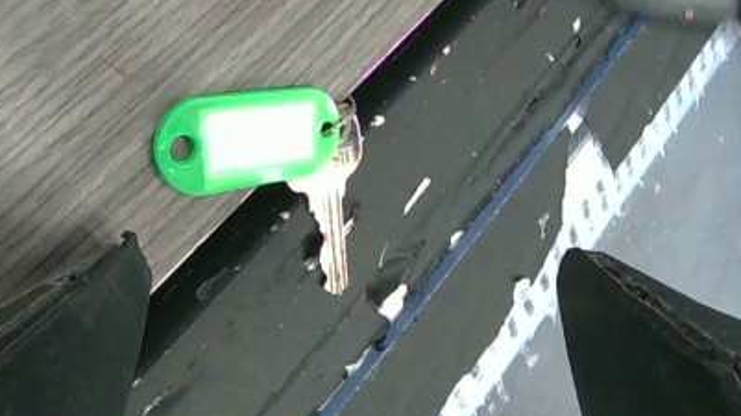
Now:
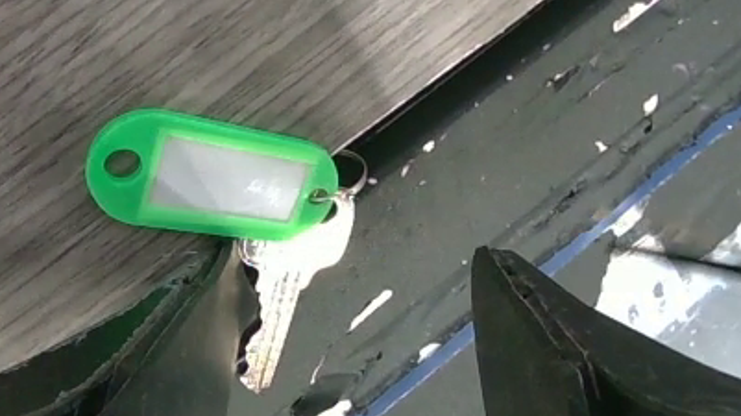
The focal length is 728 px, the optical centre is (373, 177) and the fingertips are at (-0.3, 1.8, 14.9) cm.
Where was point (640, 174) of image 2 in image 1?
[577, 83]
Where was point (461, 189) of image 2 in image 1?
[467, 89]
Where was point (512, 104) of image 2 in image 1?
[495, 18]
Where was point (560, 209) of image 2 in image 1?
[530, 112]
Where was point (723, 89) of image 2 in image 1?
[618, 15]
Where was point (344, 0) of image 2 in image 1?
out of view
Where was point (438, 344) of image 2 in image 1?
[462, 232]
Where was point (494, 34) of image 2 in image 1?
out of view
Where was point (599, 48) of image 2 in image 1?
out of view
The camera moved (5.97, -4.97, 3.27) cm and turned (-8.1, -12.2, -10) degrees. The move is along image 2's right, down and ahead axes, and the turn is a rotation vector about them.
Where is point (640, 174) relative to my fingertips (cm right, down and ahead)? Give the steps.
In image 1: (577, 83)
Lens distortion: small
With the camera's turn undone = (577, 83) rotated by (8.1, 12.2, 10) degrees = (791, 18)
Shift in y = 18 - 174 = -156 px
Pixels from centre = 18 - 177 = -159 px
Depth = (focal length * move down - pixels from centre * move ahead) / shift = (728 * (-4.97) - (-159) * 3.27) / (-156) = (-3618.16 - (-519.93)) / (-156) = -3098.23 / (-156) = 19.9 cm
Right of the camera = (x - centre x) * depth / focal length = (640 - 373) * 19.9 / 728 = 7.3 cm
Down from the camera = (y - centre y) * depth / focal length = (174 - 177) * 19.9 / 728 = -0.1 cm
From the fingertips = (right, down, depth) - fingertips = (7.3, -0.1, 19.9) - (-0.3, 1.8, 14.9) = (7.6, -1.9, 5.0) cm
Would closing now pinch that exact spot? no
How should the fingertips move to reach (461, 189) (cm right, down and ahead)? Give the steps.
In image 1: (467, 89)
Lens distortion: small
With the camera's turn undone = (467, 89) rotated by (8.1, 12.2, 10) degrees = (661, 8)
Shift in x = 661 - 461 = 200 px
Pixels from centre = 661 - 373 = 288 px
Depth = (focal length * move right - pixels from centre * move ahead) / shift = (728 * 5.97 - 288 * 3.27) / 200 = (4346.16 - 941.76) / 200 = 3404.4 / 200 = 17.0 cm
Right of the camera = (x - centre x) * depth / focal length = (461 - 373) * 17.0 / 728 = 2.1 cm
Down from the camera = (y - centre y) * depth / focal length = (189 - 177) * 17.0 / 728 = 0.3 cm
From the fingertips = (right, down, depth) - fingertips = (2.1, 0.3, 17.0) - (-0.3, 1.8, 14.9) = (2.4, -1.5, 2.1) cm
Would closing now pinch that exact spot? no
